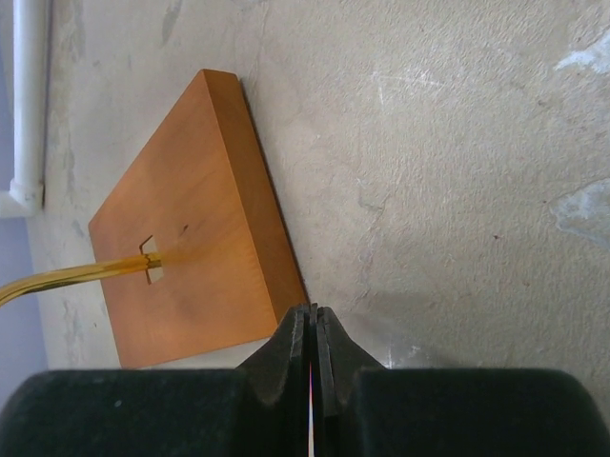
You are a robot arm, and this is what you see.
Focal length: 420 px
distance from camera to pixel (269, 263)? Reply in plain English.
Answer: Around 17.3 cm.
Relative to the camera, is pixel (449, 245) farther off than pixel (61, 364)? Answer yes or no.
Answer: no
How much is the distance from pixel (269, 263) to pixel (61, 364)? Reply in plain English.
Answer: I'd say 55.3 cm.
Give the depth of pixel (525, 305) relative to the camera. Reply in plain English.
Answer: Maybe 11.2 cm.
How far is pixel (442, 83) from where the picture was taken? Reply in plain English.
Answer: I'd estimate 12.4 cm.
I want to know how far pixel (293, 85) is from the camera. Reply in plain English.
Answer: Close to 17.2 cm.
Distance from camera to pixel (288, 20): does it exceed 10 cm? Answer yes or no.
Answer: yes
Please estimate how far pixel (449, 245) lies from pixel (525, 305). Reply in plain English.
Answer: Estimated: 2.8 cm.
